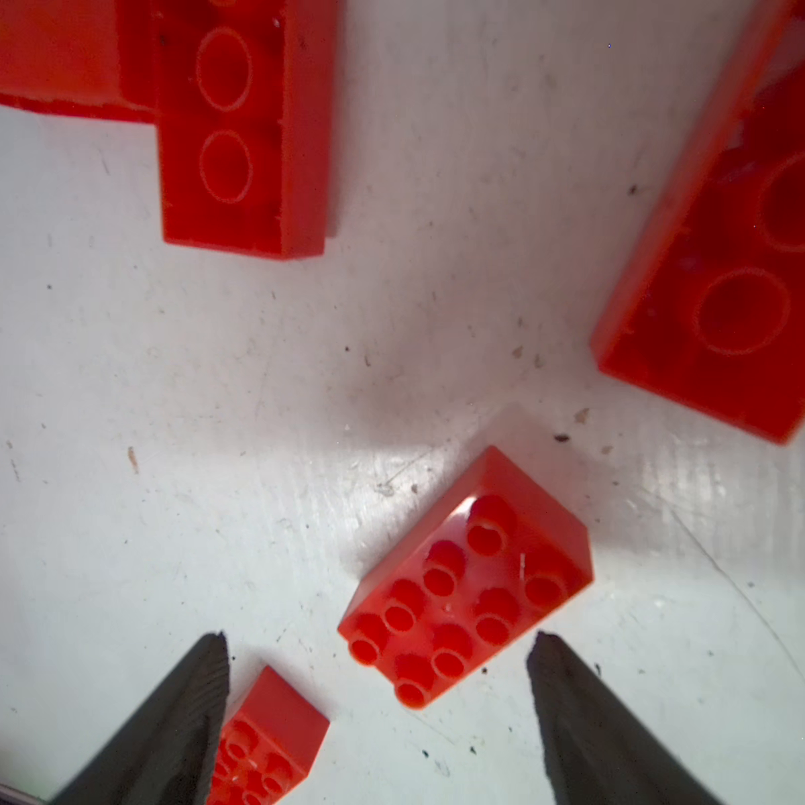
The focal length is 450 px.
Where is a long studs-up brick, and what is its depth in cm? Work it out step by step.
Position in the image: (468, 594)
Opposite edges: (386, 678), (554, 498)
Size in pixels = √((554 − 386)² + (678 − 498)²) = 246 px
Real size ≈ 6.7 cm
Depth = focal length × real size ÷ size in pixels = 450 × 6.7 ÷ 246 = 12.3 cm
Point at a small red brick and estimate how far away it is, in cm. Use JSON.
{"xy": [271, 733], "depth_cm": 15.8}
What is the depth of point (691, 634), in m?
0.116
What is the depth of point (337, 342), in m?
0.125
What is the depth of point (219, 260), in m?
0.130
